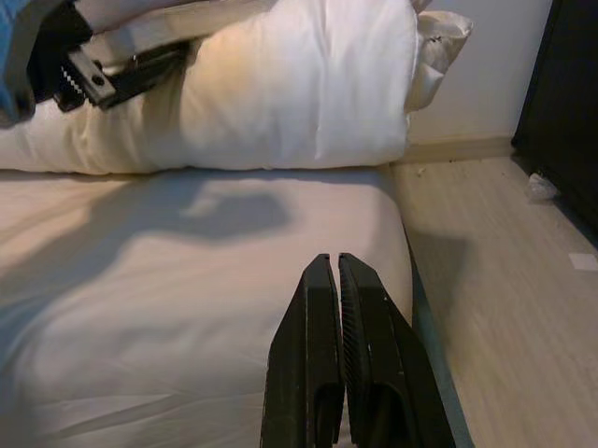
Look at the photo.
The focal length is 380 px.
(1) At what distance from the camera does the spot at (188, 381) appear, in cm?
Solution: It's about 19.8 centimetres away.
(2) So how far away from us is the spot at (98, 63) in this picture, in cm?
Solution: Somewhere near 21.4 centimetres.
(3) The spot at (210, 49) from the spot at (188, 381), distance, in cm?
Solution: They're about 19.2 centimetres apart.
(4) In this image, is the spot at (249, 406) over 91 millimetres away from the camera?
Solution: yes
